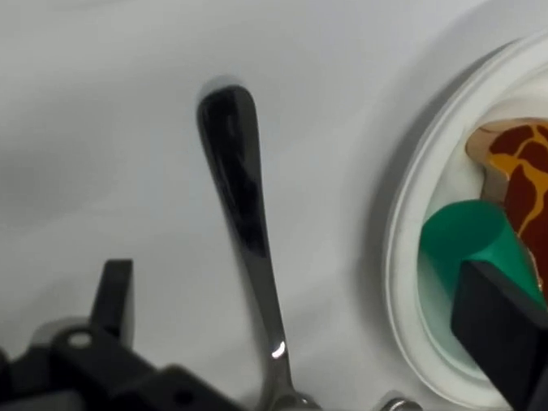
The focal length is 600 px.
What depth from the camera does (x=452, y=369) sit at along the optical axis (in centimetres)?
24.5

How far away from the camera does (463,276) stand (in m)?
0.16

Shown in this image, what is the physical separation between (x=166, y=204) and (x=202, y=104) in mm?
33

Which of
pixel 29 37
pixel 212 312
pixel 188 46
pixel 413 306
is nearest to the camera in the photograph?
pixel 29 37

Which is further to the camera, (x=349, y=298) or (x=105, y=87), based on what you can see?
(x=349, y=298)

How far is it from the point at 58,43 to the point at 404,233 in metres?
0.13

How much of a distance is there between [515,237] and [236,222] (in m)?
0.10

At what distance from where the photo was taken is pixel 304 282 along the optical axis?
217 millimetres

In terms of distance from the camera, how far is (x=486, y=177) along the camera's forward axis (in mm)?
233

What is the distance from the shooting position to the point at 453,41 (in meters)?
0.21

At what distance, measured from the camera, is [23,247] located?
17.0cm

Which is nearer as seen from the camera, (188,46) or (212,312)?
(188,46)

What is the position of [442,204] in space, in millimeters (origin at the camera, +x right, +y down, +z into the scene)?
(60, 0, 229)

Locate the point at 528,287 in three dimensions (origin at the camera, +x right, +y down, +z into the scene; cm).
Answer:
(8.6, 2.8, 22.2)

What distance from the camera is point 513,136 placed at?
0.22 metres

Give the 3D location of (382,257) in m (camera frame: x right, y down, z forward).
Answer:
(0.037, 0.018, 0.216)

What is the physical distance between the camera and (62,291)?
0.588 ft

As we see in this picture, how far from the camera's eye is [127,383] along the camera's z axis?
9.2 centimetres

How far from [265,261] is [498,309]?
8.1 centimetres

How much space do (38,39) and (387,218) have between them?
0.13 m

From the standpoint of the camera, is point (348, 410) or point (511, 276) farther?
point (348, 410)

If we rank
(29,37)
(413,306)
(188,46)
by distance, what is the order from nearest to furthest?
(29,37) → (188,46) → (413,306)

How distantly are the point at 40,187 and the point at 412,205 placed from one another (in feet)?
0.40
